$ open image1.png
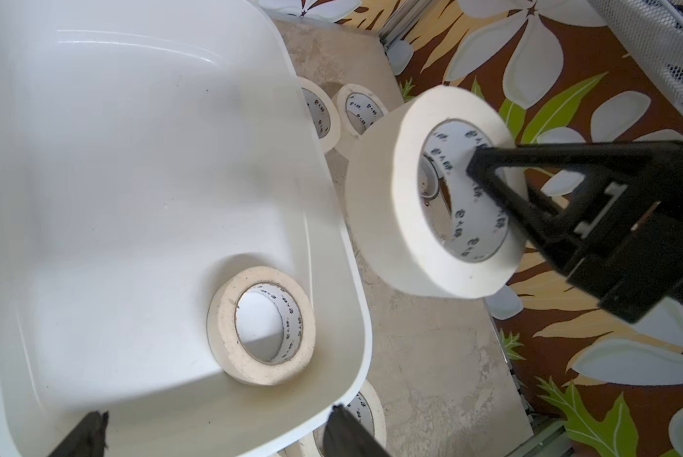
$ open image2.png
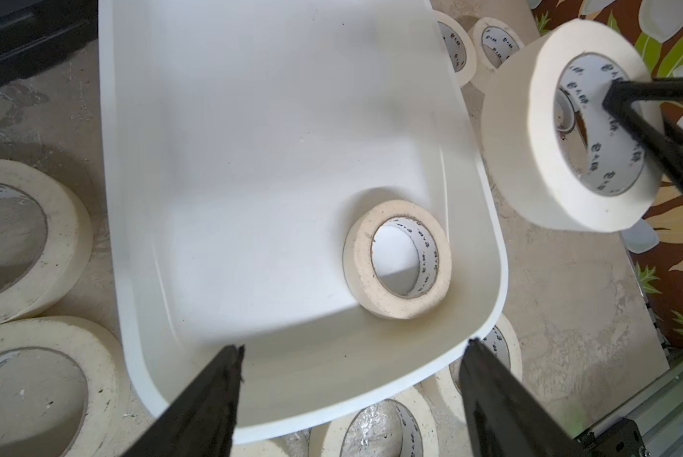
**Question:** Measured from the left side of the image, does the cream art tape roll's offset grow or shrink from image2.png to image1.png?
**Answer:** shrink

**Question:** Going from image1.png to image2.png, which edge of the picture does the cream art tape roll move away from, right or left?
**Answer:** left

